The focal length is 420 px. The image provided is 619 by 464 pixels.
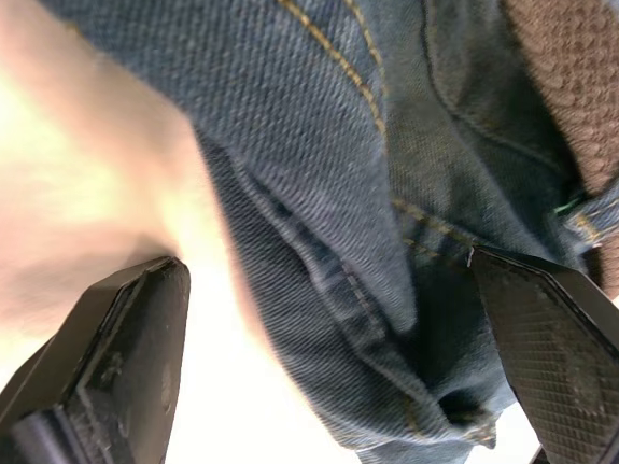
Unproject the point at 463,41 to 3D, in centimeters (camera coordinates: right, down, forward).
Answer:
(3.7, -4.6, 10.2)

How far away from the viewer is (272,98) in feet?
0.204

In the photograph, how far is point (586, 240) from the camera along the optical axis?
0.363ft

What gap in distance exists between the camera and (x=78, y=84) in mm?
72

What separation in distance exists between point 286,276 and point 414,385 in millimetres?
40

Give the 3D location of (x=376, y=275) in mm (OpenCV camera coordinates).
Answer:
(14, 9, 87)

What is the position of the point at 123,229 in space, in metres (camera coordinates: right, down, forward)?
(-0.039, -0.001, 0.086)

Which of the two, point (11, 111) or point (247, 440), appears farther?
point (247, 440)

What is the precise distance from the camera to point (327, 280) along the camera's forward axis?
8.9cm

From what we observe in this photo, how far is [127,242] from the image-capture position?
8.7 cm

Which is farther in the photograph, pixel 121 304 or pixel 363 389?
pixel 363 389

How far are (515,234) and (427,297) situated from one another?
2.7 centimetres

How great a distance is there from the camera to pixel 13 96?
6.9cm

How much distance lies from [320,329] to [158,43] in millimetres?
66

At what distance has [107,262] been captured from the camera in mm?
86

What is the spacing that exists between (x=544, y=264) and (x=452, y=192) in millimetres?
34

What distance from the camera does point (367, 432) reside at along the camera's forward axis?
9.9 centimetres

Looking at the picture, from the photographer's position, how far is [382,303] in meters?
0.093

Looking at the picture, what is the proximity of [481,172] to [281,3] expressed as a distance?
70 mm

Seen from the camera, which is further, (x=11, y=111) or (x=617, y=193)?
(x=617, y=193)

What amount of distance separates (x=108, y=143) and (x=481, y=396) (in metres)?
0.105
